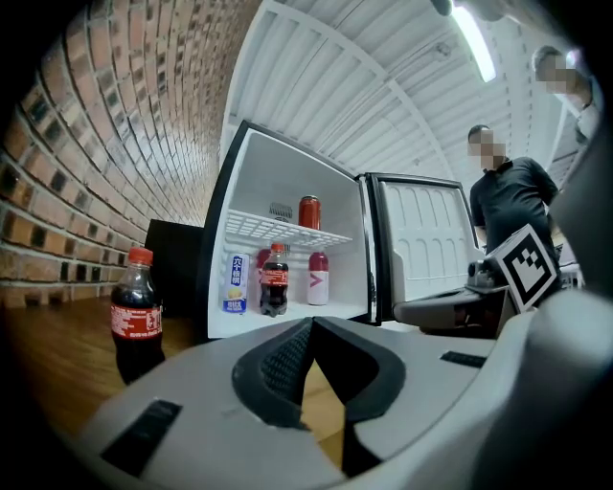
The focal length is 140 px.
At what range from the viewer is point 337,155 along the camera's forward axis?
213.6 cm

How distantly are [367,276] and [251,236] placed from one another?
0.35m

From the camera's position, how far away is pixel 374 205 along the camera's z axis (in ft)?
1.32

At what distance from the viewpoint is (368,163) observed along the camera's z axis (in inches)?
87.80

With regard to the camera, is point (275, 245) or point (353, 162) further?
point (353, 162)

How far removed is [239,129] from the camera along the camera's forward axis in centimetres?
25.1

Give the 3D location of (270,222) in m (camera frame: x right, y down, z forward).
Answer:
(-0.082, -0.046, 0.307)

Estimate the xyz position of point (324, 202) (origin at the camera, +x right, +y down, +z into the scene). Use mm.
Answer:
(64, -164, 560)

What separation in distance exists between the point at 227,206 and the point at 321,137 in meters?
2.19

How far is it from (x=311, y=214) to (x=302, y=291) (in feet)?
0.85

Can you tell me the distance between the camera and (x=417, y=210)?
1.290ft

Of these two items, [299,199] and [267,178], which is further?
[299,199]

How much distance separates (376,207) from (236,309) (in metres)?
0.45

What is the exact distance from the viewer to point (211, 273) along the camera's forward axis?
0.618 ft

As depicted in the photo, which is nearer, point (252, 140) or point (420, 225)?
point (252, 140)

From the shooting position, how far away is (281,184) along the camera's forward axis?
0.46m

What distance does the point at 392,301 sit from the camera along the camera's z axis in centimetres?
33.4

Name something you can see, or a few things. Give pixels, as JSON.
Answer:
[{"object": "cola bottle", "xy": [135, 317]}]
